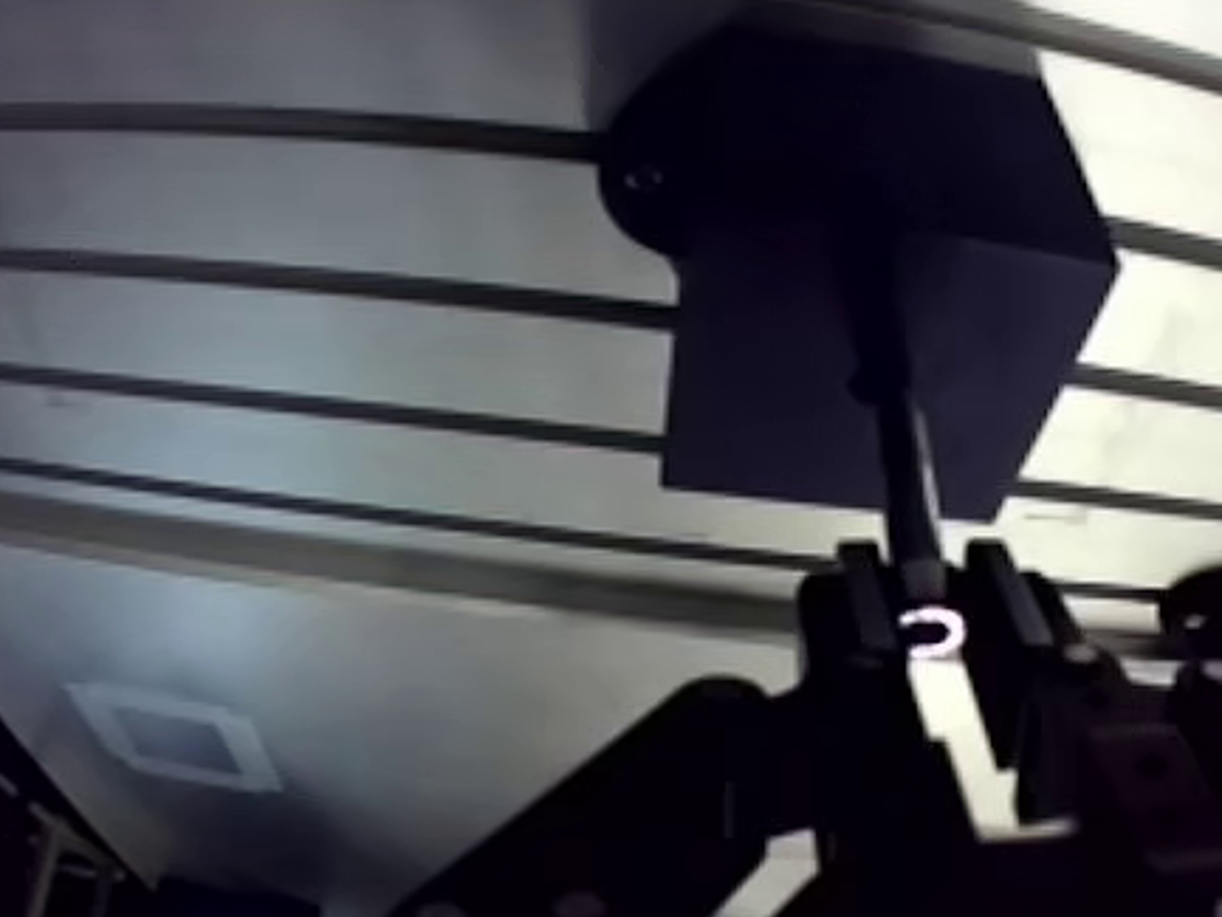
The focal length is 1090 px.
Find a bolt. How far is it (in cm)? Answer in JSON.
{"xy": [904, 486], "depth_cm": 18.4}
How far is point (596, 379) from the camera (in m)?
0.30
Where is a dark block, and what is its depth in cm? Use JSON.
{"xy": [783, 215], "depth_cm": 17.7}
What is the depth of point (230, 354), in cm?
29.4
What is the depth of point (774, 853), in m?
0.53
